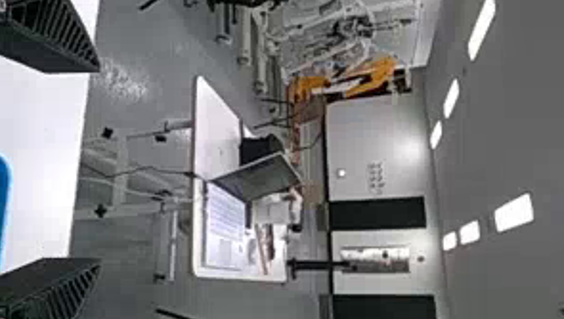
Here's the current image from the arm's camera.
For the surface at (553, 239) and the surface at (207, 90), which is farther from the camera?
the surface at (553, 239)

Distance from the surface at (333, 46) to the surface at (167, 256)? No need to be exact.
about 3.6 metres

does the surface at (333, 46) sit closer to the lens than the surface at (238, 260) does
no

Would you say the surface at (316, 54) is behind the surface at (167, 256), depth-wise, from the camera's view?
yes

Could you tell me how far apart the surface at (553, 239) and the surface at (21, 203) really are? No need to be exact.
about 4.6 metres

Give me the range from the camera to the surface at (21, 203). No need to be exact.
about 0.5 metres

